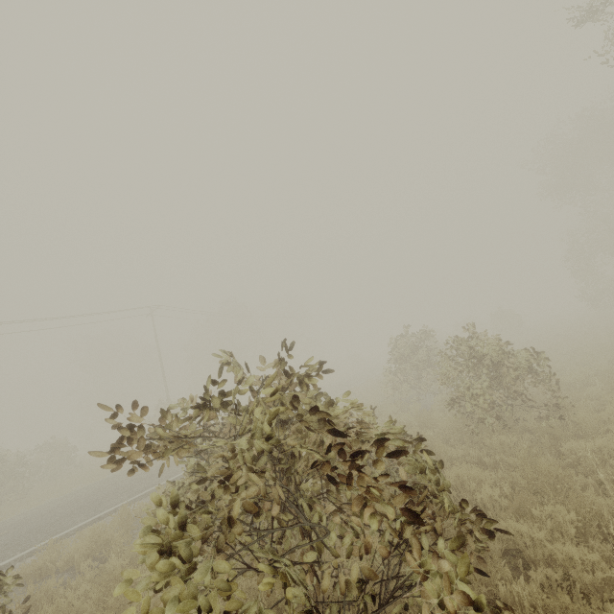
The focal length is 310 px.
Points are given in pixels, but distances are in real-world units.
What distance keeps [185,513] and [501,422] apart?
8.52m

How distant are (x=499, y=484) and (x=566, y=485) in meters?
1.16

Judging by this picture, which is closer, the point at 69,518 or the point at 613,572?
the point at 613,572

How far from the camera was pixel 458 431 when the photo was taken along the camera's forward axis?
934cm

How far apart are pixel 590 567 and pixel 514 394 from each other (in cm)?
563

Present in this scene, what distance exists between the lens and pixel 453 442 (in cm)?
873

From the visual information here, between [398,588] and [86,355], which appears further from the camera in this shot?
[86,355]

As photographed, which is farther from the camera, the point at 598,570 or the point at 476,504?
the point at 476,504

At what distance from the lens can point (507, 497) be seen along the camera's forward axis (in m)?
5.54

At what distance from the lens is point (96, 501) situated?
1209 centimetres

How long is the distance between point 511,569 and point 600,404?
22.8 ft

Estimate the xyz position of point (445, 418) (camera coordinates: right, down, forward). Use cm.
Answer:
(472, 380, 1045)

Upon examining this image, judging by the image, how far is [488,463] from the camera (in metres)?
6.95

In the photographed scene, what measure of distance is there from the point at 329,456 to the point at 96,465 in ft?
81.6

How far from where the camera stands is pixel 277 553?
3393 mm

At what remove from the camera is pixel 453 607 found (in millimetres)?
2312

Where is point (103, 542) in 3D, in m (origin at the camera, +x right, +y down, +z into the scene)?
(-5.29, 6.11, 7.96)

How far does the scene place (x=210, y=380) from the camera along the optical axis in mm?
3004

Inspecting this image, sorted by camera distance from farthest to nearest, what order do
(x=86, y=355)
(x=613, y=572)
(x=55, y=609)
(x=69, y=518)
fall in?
(x=86, y=355), (x=69, y=518), (x=55, y=609), (x=613, y=572)

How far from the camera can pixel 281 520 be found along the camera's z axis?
3.55 meters

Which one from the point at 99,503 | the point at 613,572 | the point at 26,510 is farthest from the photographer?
the point at 26,510
